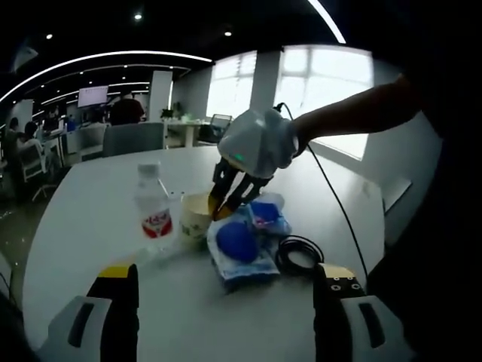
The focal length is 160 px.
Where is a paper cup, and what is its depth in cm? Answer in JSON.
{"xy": [194, 222], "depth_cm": 27.0}
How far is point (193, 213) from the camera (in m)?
0.266
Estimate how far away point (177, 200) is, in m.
0.446
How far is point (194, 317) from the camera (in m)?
0.178
